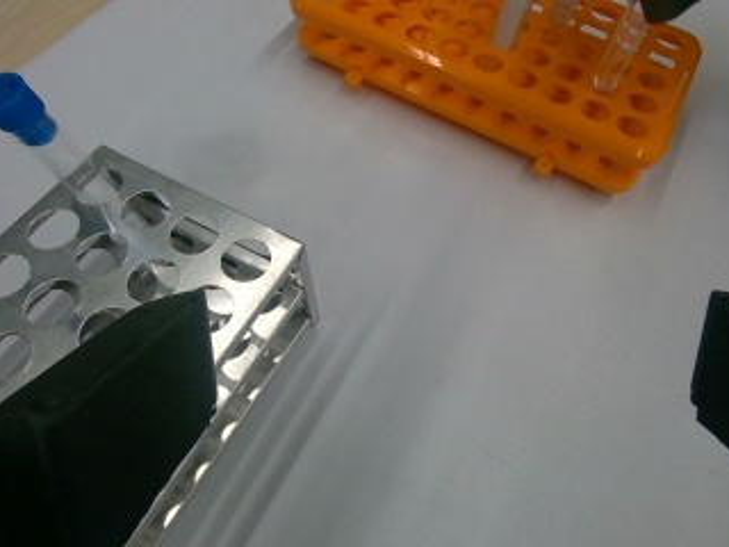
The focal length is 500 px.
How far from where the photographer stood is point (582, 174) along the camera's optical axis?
0.935 feet

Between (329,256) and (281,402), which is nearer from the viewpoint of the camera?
(281,402)

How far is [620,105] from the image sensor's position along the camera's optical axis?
0.268 metres

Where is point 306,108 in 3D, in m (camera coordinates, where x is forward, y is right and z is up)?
(0.329, -0.037, 0.108)

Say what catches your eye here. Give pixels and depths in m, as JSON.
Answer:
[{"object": "metal rack", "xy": [62, 263], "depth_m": 0.191}]

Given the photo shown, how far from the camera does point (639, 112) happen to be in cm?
26.6

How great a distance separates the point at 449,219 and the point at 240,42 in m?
0.203

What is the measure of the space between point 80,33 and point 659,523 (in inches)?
18.04

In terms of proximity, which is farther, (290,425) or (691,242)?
(691,242)

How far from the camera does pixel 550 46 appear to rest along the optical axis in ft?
0.953

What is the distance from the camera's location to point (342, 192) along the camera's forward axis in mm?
297

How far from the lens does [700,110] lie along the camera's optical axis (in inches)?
13.11

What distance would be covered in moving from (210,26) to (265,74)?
0.064 meters

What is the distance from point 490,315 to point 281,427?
12.0 cm

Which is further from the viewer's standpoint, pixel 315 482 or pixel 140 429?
pixel 315 482

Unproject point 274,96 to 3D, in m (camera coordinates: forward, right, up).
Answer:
(0.333, -0.059, 0.117)

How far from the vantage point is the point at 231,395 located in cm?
19.9

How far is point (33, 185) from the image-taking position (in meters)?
0.298
